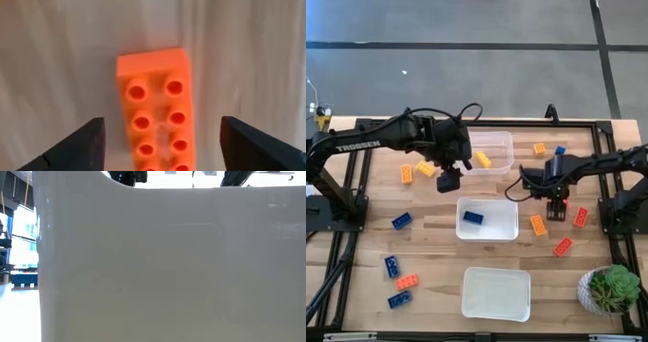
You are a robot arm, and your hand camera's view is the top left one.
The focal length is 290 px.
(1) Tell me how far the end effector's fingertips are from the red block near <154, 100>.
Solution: Distance is 0.9 in.
